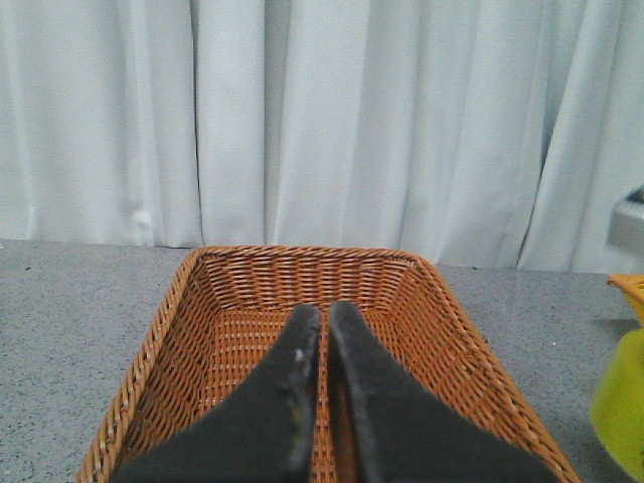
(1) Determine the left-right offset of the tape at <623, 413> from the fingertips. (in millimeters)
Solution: 178 to the right
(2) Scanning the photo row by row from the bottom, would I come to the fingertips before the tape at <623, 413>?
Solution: no
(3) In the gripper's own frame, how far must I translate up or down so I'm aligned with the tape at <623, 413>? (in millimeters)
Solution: 135 down
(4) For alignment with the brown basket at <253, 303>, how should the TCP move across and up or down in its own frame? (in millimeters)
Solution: 65 to the left and 180 down
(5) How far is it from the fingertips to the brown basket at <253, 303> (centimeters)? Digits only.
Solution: 39
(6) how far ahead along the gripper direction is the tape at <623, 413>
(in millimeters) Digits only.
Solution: 135
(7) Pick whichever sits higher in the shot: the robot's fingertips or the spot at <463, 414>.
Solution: the robot's fingertips
